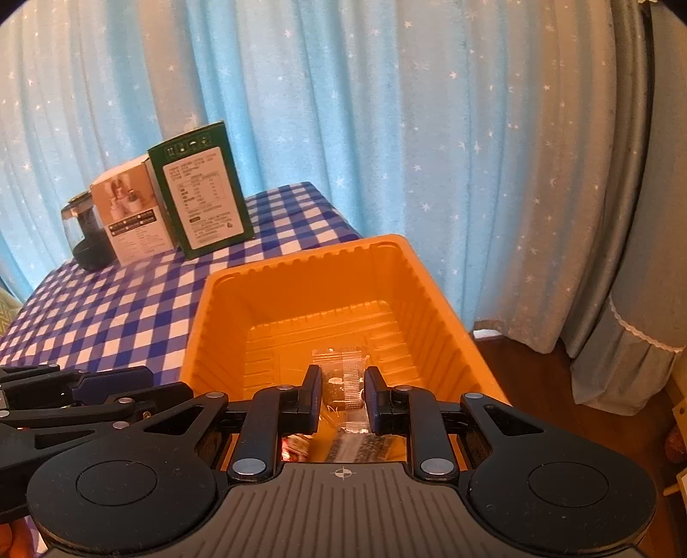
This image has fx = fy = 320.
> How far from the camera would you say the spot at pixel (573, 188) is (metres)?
0.754
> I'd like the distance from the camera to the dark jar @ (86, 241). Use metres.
0.538
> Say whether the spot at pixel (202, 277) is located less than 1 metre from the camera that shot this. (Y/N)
Y
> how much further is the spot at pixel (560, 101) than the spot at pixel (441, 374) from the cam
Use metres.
0.404
